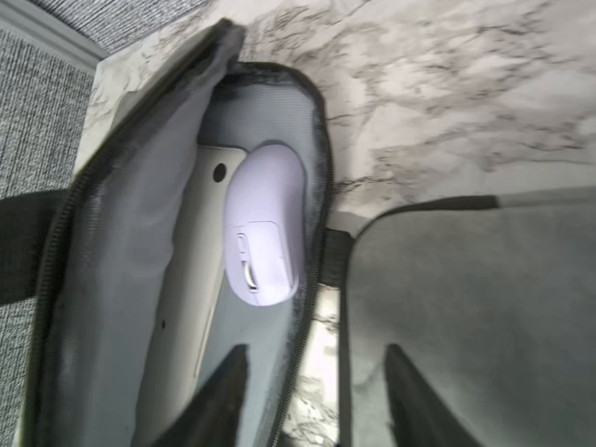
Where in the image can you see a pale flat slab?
(206, 236)

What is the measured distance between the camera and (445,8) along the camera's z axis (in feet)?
0.578

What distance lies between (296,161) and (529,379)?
156mm

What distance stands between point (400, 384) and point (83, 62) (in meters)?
0.697

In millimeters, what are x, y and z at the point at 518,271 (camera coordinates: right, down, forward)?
(90, 18, 101)

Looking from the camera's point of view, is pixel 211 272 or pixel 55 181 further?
pixel 55 181

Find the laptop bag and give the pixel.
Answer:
(123, 236)

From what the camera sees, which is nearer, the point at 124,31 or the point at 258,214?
the point at 258,214

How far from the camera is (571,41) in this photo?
5.39 inches

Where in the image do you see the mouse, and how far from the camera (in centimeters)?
(260,229), 16.4 centimeters

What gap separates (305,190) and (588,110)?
164mm

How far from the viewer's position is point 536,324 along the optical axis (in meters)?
0.097

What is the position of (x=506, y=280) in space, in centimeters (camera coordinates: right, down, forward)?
(8.6, 2.2, 10.3)

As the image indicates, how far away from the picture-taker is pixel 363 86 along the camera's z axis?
0.654 ft

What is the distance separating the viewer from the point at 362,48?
0.674 ft

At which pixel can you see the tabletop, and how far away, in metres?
(478,86), 0.159 metres

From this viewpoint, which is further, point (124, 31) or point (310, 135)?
point (124, 31)

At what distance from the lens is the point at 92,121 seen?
466 millimetres

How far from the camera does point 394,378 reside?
84 mm

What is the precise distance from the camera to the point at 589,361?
0.088m

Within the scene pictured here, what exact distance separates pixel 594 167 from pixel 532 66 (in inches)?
2.60
